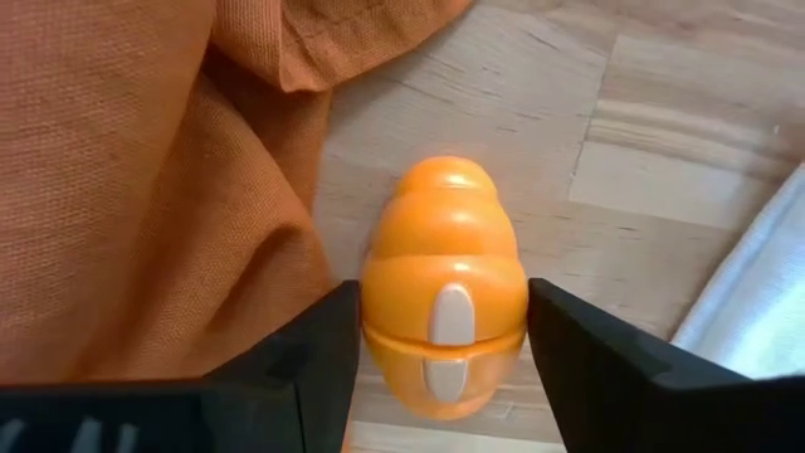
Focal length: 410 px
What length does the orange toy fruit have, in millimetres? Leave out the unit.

66

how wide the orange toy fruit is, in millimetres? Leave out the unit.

39

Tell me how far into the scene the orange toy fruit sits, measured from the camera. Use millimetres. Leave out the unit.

91

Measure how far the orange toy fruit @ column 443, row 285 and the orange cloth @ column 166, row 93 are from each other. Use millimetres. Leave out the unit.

63

